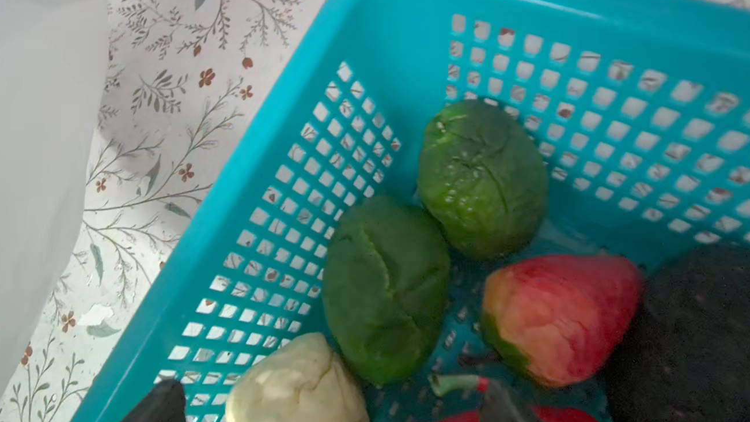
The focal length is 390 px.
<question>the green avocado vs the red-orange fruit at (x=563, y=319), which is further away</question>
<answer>the green avocado</answer>
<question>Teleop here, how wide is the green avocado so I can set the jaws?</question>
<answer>5.6 centimeters</answer>
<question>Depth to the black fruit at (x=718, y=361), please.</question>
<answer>13.6 centimeters</answer>
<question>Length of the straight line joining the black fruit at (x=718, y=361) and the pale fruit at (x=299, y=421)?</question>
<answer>15.2 centimeters</answer>
